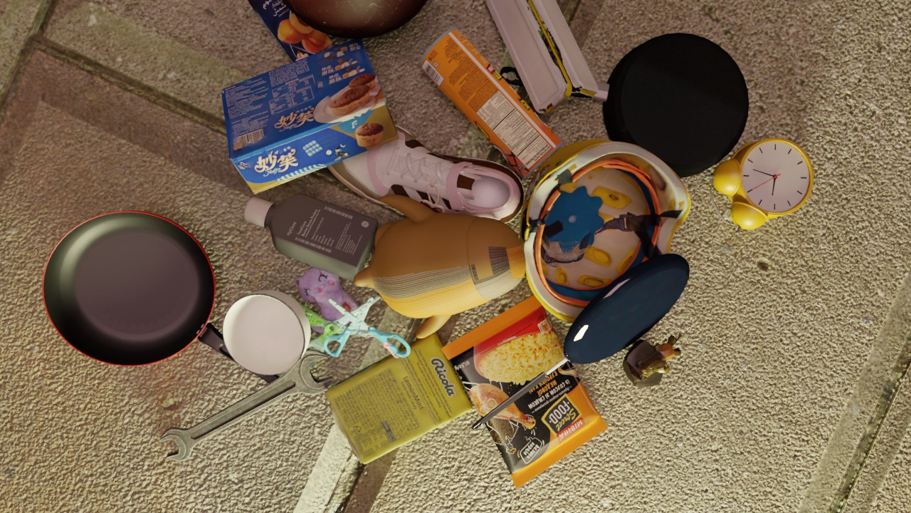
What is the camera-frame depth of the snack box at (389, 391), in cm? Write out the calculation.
Opposite edges: (339, 427), (452, 368)
Physical size parallel to the image plane ~ 18.0 cm
Size in the image = sqrt((452 - 339)**2 + (427 - 368)**2) = 127 px
Focal length ~ 650 px
Depth = focal length * physical size / size in the image = 650 * 18.0 / 127 = 92.1 cm
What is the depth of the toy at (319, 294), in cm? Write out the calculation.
Opposite edges: (308, 269), (341, 316)
Physical size parallel to the image plane ~ 8.1 cm
Size in the image = sqrt((341 - 308)**2 + (316 - 269)**2) = 57 px
Depth = focal length * physical size / size in the image = 650 * 8.1 / 57 = 92.4 cm
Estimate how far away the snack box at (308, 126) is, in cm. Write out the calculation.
Opposite edges: (228, 148), (381, 88)
Physical size parallel to the image plane ~ 21.7 cm
Size in the image = sqrt((381 - 228)**2 + (148 - 88)**2) = 164 px
Depth = focal length * physical size / size in the image = 650 * 21.7 / 164 = 86.0 cm
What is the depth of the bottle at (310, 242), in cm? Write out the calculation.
Opposite edges: (245, 207), (371, 253)
Physical size parallel to the image plane ~ 18.4 cm
Size in the image = sqrt((371 - 245)**2 + (253 - 207)**2) = 134 px
Depth = focal length * physical size / size in the image = 650 * 18.4 / 134 = 89.3 cm
